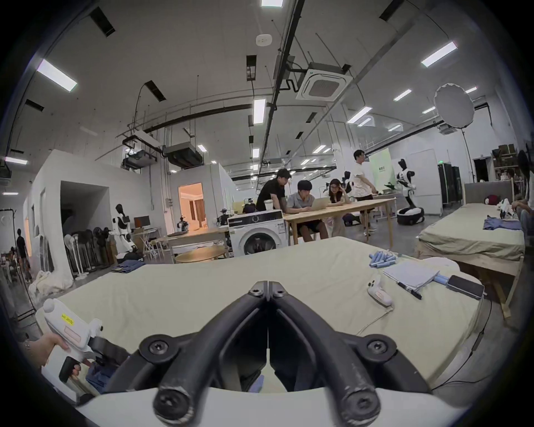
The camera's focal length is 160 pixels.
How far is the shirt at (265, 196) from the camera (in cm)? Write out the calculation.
True size ≈ 46.9 cm
Edge pixels: (256, 202), (281, 186)
Size in the image = √((281 − 256)² + (202 − 186)²) = 30 px
Depth = focal length × true size / size in the image = 160 × 46.9 / 30 = 250.1 cm
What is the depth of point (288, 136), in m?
9.228
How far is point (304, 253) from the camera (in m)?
0.989
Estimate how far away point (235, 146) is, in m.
8.977
